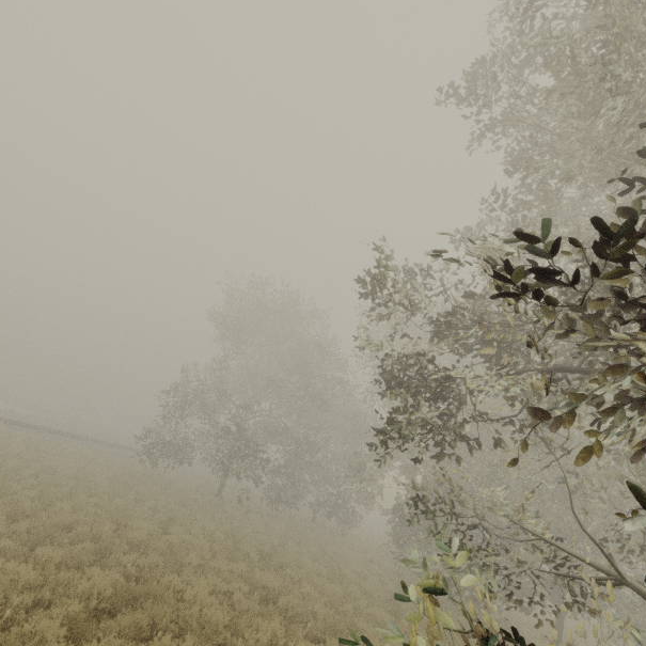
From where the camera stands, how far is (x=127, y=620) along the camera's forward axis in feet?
18.6

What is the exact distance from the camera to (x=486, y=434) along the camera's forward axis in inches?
619

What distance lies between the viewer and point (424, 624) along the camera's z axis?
11392mm

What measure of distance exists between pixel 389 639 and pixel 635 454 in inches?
89.3

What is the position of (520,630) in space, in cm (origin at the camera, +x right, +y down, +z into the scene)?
(899, 1404, 1548)

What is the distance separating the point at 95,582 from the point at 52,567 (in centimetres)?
130

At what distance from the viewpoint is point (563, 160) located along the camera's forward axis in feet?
21.0

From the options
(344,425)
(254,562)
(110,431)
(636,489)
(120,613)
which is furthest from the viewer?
(110,431)

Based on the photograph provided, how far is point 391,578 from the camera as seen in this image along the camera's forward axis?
17.0 meters

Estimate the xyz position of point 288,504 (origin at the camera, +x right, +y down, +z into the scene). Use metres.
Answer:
(-2.71, 14.29, 26.49)

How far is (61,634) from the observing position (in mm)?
4872

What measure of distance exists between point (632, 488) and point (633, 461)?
158 centimetres

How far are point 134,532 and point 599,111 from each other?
49.5 ft

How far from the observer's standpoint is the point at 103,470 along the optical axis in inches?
776

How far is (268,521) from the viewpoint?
72.3ft

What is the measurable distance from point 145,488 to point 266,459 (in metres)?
6.75

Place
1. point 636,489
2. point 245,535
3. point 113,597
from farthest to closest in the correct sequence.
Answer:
point 245,535, point 113,597, point 636,489

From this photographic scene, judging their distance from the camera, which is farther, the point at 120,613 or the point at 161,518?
the point at 161,518

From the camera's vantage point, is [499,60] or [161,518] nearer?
[499,60]

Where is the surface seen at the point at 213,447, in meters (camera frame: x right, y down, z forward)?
(-8.48, 9.63, 25.91)

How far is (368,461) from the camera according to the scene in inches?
819

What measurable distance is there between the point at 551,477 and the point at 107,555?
17.2 meters

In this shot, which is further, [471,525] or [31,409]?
[31,409]
